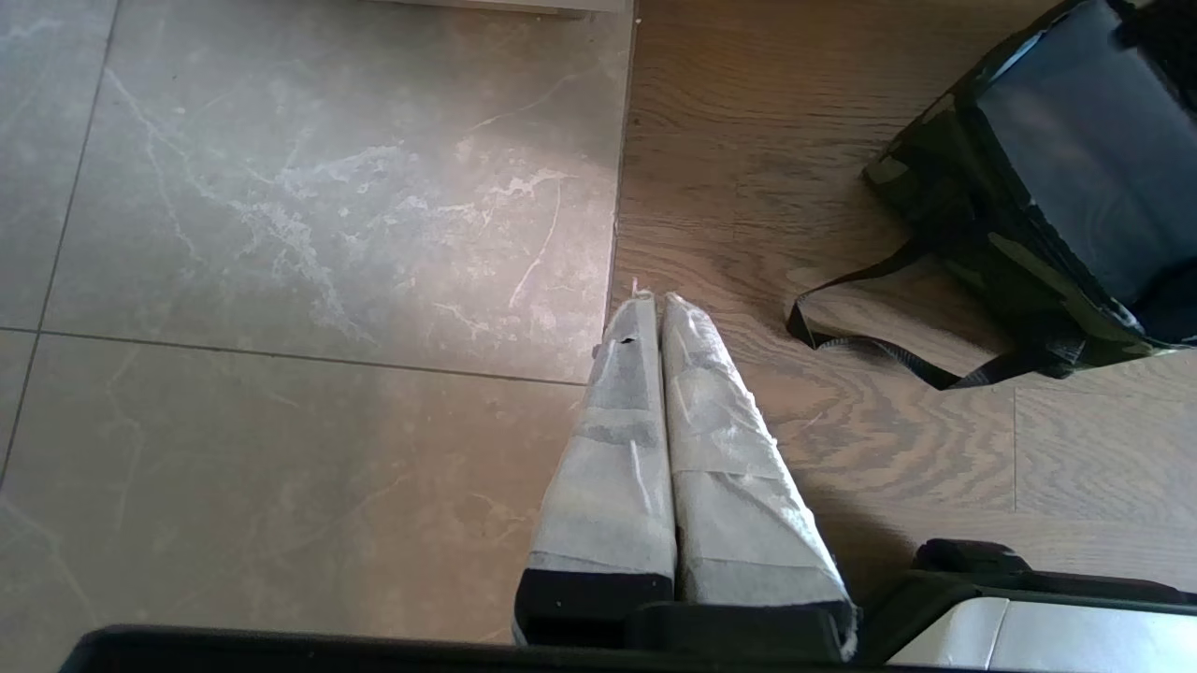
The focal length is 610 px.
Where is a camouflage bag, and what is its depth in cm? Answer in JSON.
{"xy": [991, 171], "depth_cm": 50.7}
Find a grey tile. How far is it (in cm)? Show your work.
Location: (347, 194)
Edge pixels: (89, 147), (614, 199)
Size in the image = sqrt((614 - 89)^2 + (199 - 147)^2) = 528 px
True size ≈ 59.4 cm
Depth = focal length * true size / size in the image = 610 * 59.4 / 528 = 68.6 cm
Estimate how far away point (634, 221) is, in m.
0.66
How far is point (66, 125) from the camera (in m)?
0.68
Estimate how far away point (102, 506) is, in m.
0.61
